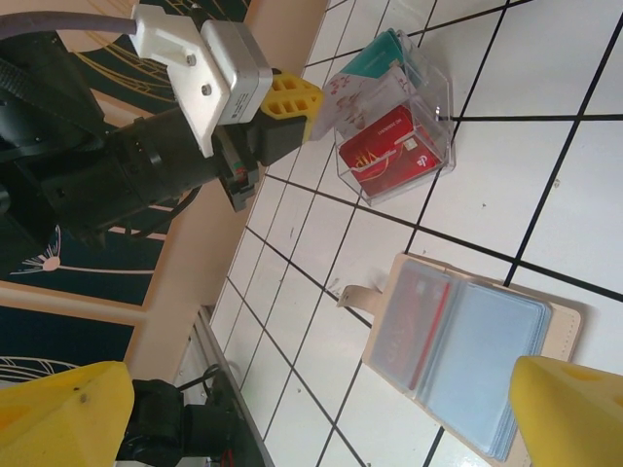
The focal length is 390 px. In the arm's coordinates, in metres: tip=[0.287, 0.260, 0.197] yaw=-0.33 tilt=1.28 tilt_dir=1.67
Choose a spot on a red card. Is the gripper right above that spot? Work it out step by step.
Red card: at (390, 143)
Where the gripper would land: right of the picture
Error right in the picture ≈ -0.073 m
Error up in the picture ≈ 0.233 m
Picture right, in the arm's axes = (cos(yaw), sin(yaw)) = (cos(-0.33), sin(-0.33)) = (0.946, -0.324)
Picture up, in the arm's axes = (-sin(yaw), cos(yaw)) = (0.324, 0.946)
Move = error right × picture right + error up × picture up = -0.073 × (0.946, -0.324) + 0.233 × (0.324, 0.946) = (0.006, 0.244) m
Goal = tip + move = (0.287, 0.260) + (0.006, 0.244) = (0.293, 0.504) m
Distance to move = √(0.006² + 0.244²) = 0.244 m
Lined up (within 0.02 m)? 0.244 ≥ 0.02, so no
